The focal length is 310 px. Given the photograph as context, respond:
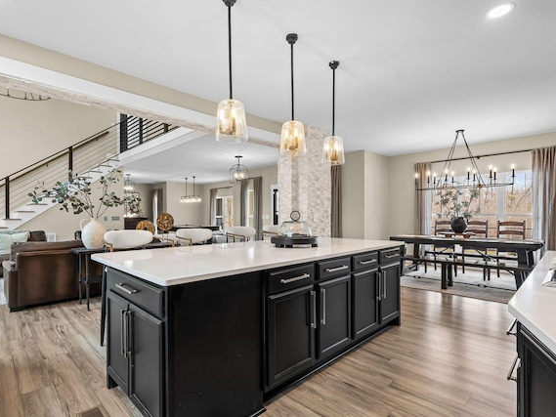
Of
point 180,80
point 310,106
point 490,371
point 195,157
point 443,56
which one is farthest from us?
point 195,157

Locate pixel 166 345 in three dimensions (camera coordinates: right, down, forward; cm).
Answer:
(-53, 65, 145)

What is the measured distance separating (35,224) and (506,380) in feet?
28.2

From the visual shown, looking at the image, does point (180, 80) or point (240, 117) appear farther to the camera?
point (180, 80)

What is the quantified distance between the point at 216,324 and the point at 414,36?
9.38 feet

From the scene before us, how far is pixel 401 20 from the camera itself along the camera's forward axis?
98.5 inches

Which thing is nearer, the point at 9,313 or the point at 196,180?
the point at 9,313

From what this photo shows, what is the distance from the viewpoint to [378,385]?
2116 mm

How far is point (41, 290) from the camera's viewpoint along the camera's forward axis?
12.8 ft

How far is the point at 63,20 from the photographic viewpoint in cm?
247

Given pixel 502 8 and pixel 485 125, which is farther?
pixel 485 125

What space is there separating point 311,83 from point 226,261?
8.77ft

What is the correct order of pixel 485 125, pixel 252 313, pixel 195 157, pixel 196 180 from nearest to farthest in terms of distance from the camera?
pixel 252 313 < pixel 485 125 < pixel 195 157 < pixel 196 180

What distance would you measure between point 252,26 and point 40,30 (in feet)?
5.99

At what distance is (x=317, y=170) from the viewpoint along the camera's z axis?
5567 millimetres

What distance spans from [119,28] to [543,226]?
24.0 ft

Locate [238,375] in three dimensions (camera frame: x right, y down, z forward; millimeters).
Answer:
(-222, 945, 1733)

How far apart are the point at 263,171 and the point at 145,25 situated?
7594 mm

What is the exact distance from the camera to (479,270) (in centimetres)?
646

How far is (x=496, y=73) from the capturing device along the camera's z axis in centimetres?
343

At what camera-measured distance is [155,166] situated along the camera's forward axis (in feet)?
29.4

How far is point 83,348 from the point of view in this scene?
2.68 meters

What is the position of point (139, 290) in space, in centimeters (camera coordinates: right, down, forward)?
(-76, 45, 166)
